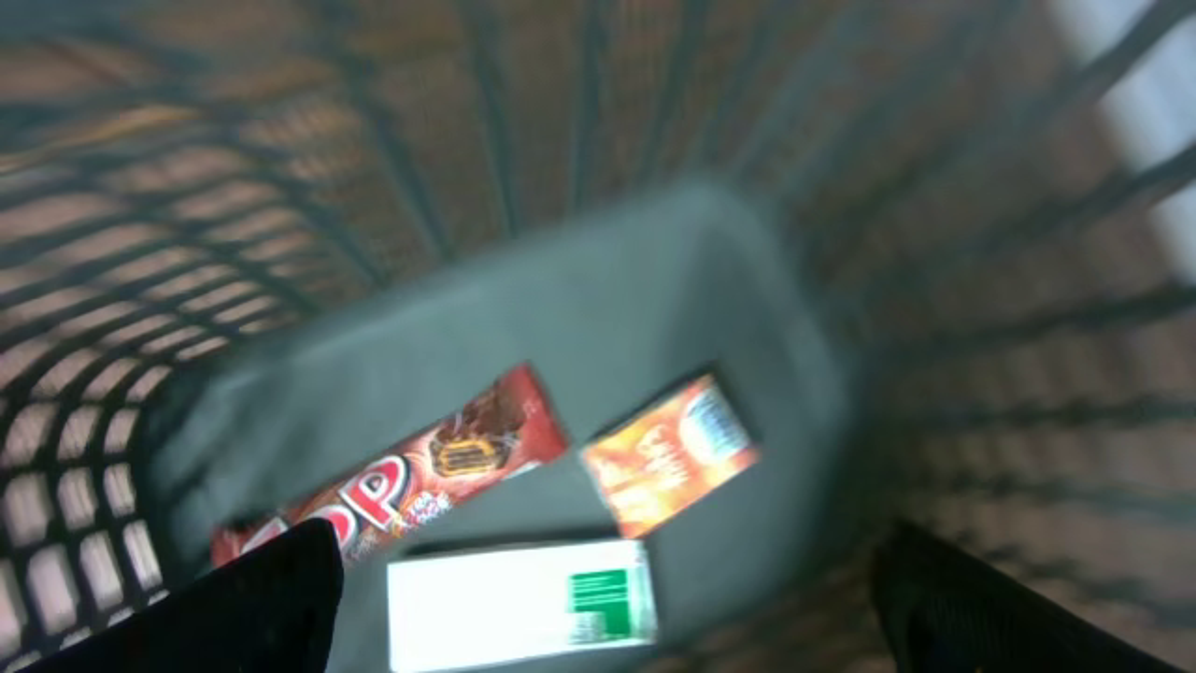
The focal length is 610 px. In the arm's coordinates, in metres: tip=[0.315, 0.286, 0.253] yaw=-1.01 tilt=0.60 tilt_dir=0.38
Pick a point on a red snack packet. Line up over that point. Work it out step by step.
Red snack packet: pixel (499, 436)
Spot straight below the gripper: (544, 459)
Offset right in the picture ≈ -0.024 m
Offset up in the picture ≈ 0.012 m
Picture right, in the arm's axes = (cos(yaw), sin(yaw)) = (cos(-1.01), sin(-1.01)) = (0.532, -0.847)
Picture up, in the arm's axes = (-sin(yaw), cos(yaw)) = (0.847, 0.532)
Move = offset right × picture right + offset up × picture up = -0.024 × (0.532, -0.847) + 0.012 × (0.847, 0.532) = (-0.003, 0.027) m
Target = tip + move = (0.315, 0.286) + (-0.003, 0.027) = (0.312, 0.313) m
Distance to move = √((-0.003)² + 0.027²) = 0.027 m
Lined up before moving (within 0.02 m)? 0.027 ≥ 0.02, so no
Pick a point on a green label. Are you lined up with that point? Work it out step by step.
Green label: pixel (600, 601)
Spot straight below the gripper: (544, 459)
Offset right in the picture ≈ 0.028 m
Offset up in the picture ≈ -0.067 m
Picture right, in the arm's axes = (cos(yaw), sin(yaw)) = (cos(-1.01), sin(-1.01)) = (0.532, -0.847)
Picture up, in the arm's axes = (-sin(yaw), cos(yaw)) = (0.847, 0.532)
Move = offset right × picture right + offset up × picture up = 0.028 × (0.532, -0.847) + (-0.067) × (0.847, 0.532) = (-0.042, -0.059) m
Target = tip + move = (0.315, 0.286) + (-0.042, -0.059) = (0.273, 0.227) m
Distance to move = √((-0.042)² + (-0.059)²) = 0.072 m
Lined up (within 0.02 m)? 0.072 ≥ 0.02, so no
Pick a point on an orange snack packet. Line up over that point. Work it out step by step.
Orange snack packet: pixel (679, 449)
Spot straight below the gripper: (544, 459)
Offset right in the picture ≈ 0.066 m
Offset up in the picture ≈ 0.007 m
Picture right, in the arm's axes = (cos(yaw), sin(yaw)) = (cos(-1.01), sin(-1.01)) = (0.532, -0.847)
Picture up, in the arm's axes = (-sin(yaw), cos(yaw)) = (0.847, 0.532)
Move = offset right × picture right + offset up × picture up = 0.066 × (0.532, -0.847) + 0.007 × (0.847, 0.532) = (0.041, -0.052) m
Target = tip + move = (0.315, 0.286) + (0.041, -0.052) = (0.356, 0.234) m
Distance to move = √(0.041² + (-0.052)²) = 0.066 m
Lined up before moving (within 0.02 m)? 0.066 ≥ 0.02, so no
